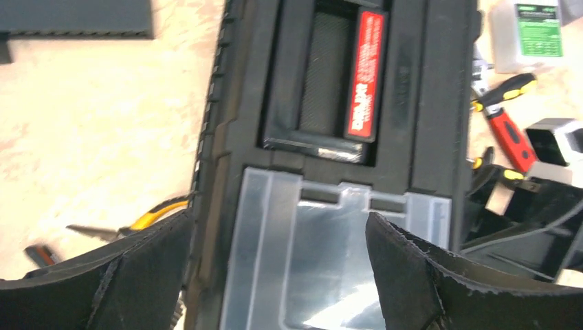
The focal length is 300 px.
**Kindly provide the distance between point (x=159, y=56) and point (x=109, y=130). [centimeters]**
Around 11.2 cm

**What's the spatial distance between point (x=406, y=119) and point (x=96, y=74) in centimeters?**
Around 36.4 cm

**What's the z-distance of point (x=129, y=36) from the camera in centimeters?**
Around 36.8 cm

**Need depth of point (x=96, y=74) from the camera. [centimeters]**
Around 36.5 cm

